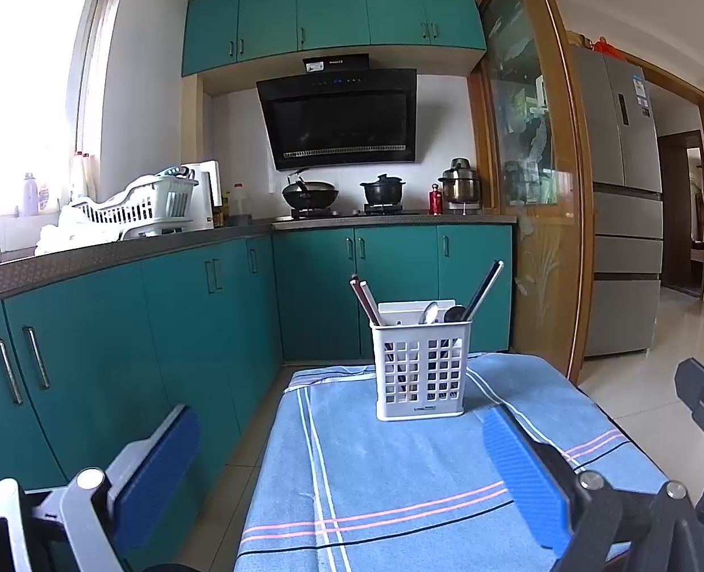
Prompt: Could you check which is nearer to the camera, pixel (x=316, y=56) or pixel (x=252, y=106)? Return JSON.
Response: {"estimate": "pixel (x=316, y=56)"}

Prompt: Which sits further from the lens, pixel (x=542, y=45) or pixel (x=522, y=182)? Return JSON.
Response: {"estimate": "pixel (x=522, y=182)"}

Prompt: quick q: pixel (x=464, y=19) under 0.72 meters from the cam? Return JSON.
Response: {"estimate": false}

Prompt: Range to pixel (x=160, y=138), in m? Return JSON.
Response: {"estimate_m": 1.55}

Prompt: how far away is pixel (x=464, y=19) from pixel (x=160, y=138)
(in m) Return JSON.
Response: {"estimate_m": 1.88}

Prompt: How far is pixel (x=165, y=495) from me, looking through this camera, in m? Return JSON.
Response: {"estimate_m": 0.08}

